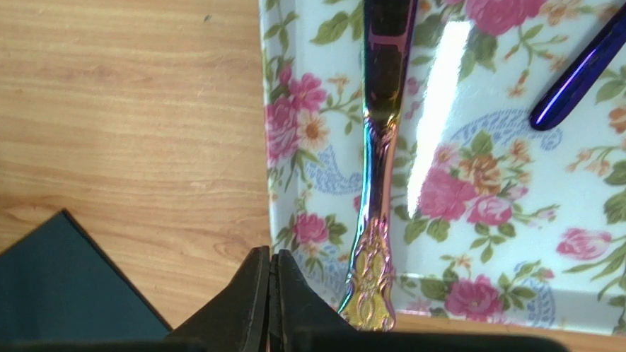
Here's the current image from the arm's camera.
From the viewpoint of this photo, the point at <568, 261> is 0.21 m away.
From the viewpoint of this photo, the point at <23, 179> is 0.23 m away.
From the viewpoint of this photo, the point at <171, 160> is 0.22 m away.
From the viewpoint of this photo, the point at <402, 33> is 0.17 m away.
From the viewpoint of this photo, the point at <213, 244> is 0.23 m away.
